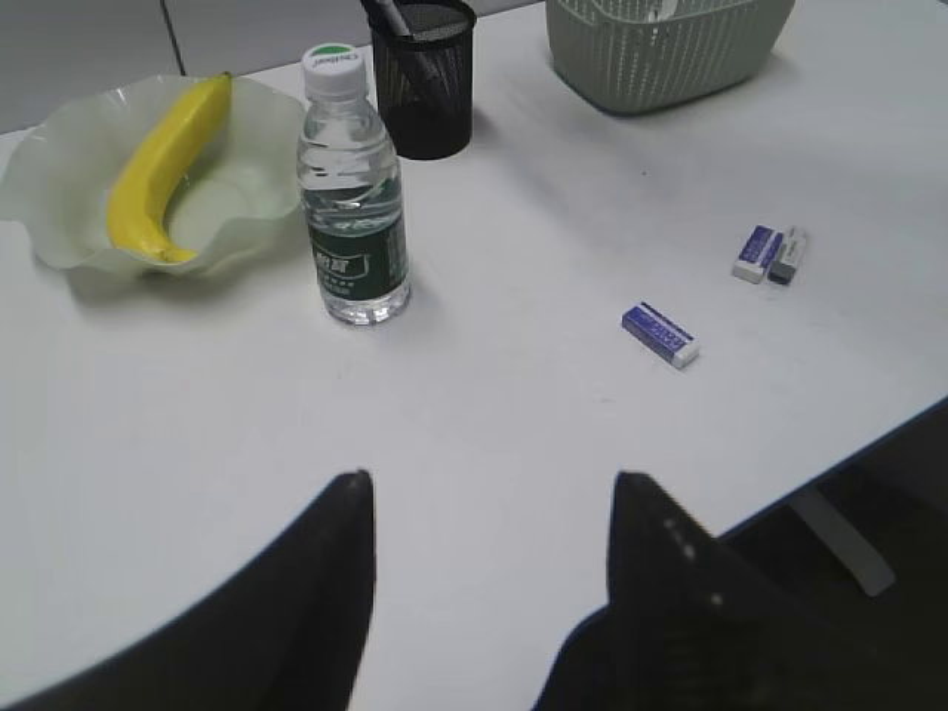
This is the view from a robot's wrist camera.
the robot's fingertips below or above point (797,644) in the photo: Above.
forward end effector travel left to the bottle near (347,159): 29.8 cm.
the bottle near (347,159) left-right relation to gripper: Left.
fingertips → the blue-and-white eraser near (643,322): 36.5 cm.
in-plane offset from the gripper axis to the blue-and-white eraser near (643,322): Right 10.4 cm, down 8.8 cm.
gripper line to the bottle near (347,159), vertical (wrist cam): Up 2.0 cm.
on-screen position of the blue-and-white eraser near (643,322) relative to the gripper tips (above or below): Above.
